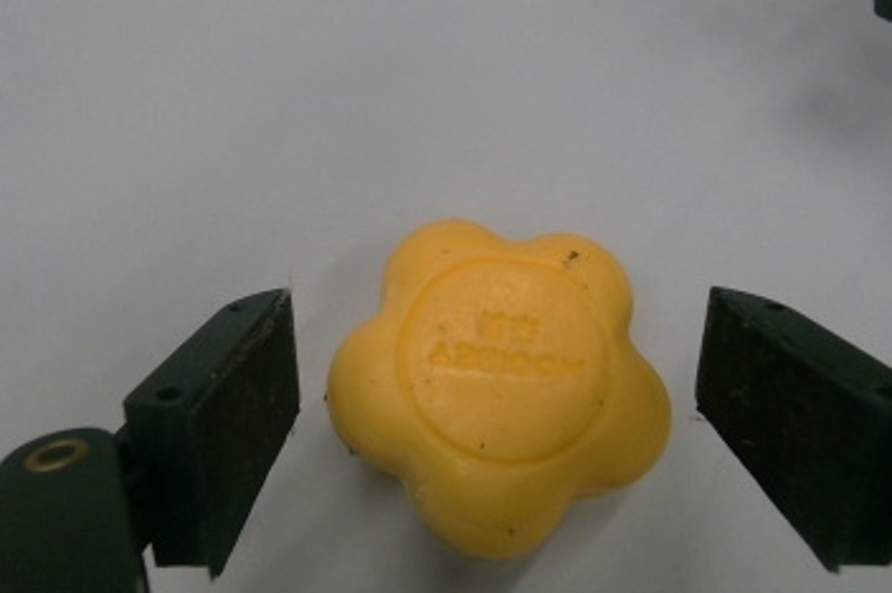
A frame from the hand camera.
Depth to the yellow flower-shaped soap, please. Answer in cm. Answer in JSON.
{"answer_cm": 9.6}
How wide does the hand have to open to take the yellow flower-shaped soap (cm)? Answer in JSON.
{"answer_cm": 5.9}
